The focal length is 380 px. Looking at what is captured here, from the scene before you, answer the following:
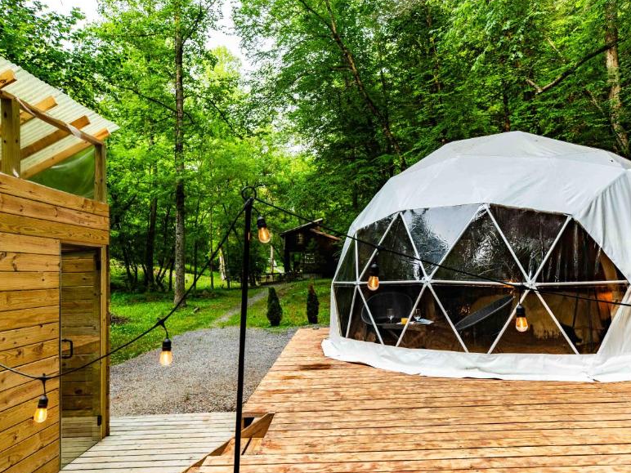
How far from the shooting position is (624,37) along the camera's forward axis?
8386mm

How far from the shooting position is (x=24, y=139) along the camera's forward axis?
4860mm

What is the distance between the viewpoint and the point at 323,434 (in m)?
3.20

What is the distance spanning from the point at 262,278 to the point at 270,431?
78.9 feet

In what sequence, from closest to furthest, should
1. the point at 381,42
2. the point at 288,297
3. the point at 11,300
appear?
the point at 11,300
the point at 381,42
the point at 288,297

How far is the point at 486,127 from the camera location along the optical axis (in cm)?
946

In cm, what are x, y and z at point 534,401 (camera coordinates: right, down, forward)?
(221, 167, 362)

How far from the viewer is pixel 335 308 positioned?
651cm

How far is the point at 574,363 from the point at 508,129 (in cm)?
681

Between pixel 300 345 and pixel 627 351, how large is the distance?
473 cm

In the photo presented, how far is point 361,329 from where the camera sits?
5710 mm

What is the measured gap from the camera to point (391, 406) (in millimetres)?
3731

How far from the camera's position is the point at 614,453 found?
255cm

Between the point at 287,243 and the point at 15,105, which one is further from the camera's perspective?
the point at 287,243

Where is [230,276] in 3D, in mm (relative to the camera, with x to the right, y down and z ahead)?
(-5315, 2550, 24368)

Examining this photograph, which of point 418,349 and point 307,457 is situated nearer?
point 307,457

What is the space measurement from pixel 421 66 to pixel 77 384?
10414 mm

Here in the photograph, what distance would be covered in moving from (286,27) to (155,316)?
1130 cm

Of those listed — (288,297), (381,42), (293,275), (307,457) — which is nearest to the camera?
(307,457)

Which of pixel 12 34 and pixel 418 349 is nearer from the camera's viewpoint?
pixel 418 349

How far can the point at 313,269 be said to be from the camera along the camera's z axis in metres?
24.8

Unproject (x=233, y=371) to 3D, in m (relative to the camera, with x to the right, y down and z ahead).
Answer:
(-1.82, 3.04, 8.64)

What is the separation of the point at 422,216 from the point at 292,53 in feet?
24.6
